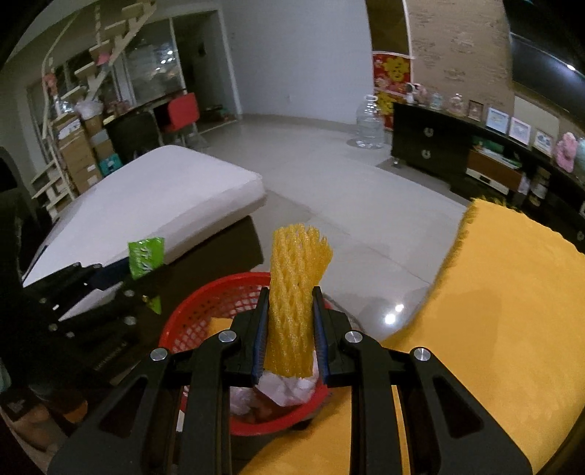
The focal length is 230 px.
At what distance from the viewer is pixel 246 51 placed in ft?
7.481

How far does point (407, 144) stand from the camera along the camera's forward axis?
3.796 ft

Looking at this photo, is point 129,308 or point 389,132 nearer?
point 129,308

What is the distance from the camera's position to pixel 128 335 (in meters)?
0.088

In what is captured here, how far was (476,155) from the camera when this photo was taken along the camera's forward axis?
34.07 inches

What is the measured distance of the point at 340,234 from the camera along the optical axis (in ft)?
3.069

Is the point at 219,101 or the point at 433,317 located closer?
the point at 433,317

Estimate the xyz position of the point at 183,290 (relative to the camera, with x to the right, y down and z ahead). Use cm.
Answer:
(-27.1, 12.7, 51.2)

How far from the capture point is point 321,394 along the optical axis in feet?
0.549

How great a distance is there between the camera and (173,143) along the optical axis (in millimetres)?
2189

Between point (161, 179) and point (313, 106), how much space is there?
2.127m

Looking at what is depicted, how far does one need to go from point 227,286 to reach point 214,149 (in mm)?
2267

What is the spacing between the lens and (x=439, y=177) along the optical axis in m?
1.186

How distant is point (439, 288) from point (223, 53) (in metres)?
4.026

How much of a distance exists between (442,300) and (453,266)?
0.067 m

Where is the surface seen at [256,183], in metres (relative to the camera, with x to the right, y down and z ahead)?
(-0.079, -0.129, 0.496)

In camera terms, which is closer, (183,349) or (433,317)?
(433,317)
